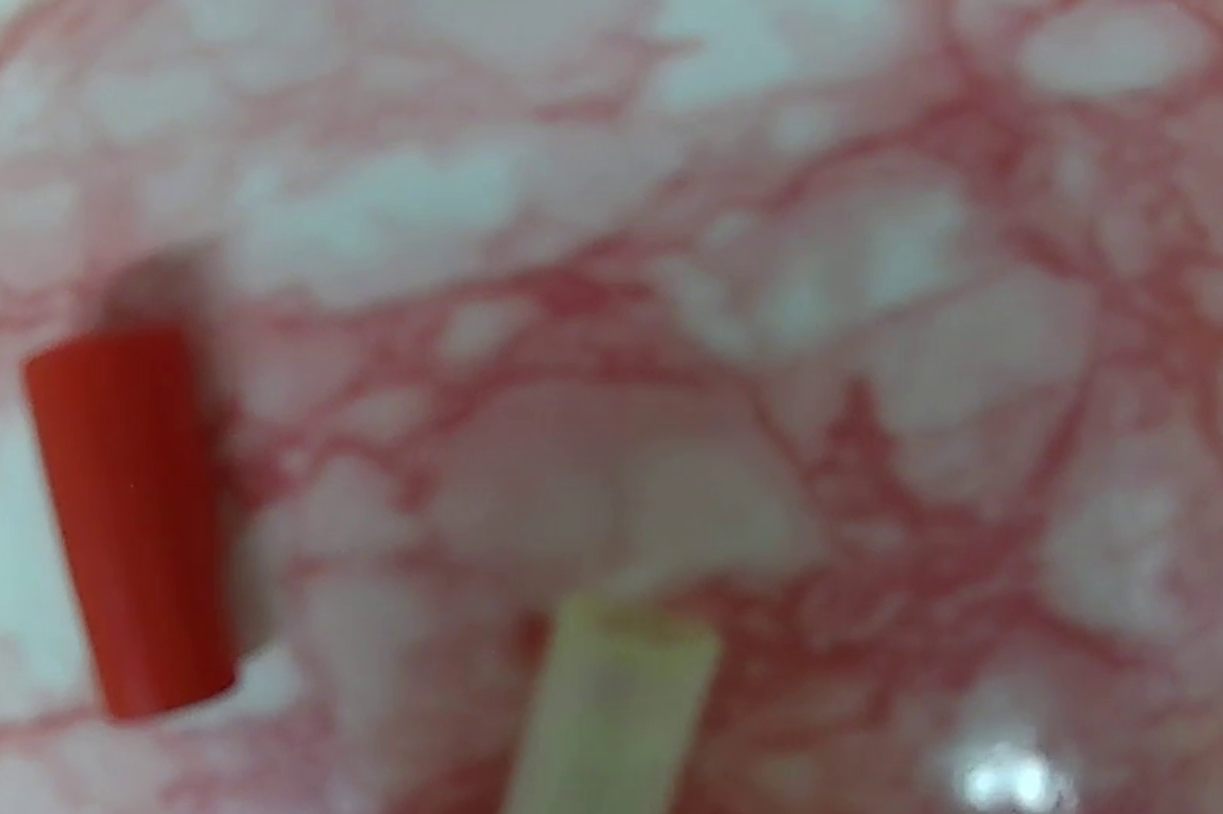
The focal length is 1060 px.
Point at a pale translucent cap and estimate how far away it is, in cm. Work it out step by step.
Location: (605, 780)
Endpoints: (513, 769), (668, 813)
Size in pixels = sqrt((668 - 513)**2 + (813 - 769)**2) = 161 px
Real size ~ 1.6 cm
Distance = focal length * real size / size in pixels = 1060 * 1.6 / 161 = 10.5 cm
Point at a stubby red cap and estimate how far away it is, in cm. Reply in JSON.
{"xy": [126, 520], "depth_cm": 9.7}
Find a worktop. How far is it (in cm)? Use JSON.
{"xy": [992, 228], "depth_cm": 9.1}
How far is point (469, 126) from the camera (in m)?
0.10
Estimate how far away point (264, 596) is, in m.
0.11
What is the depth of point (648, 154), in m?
0.10
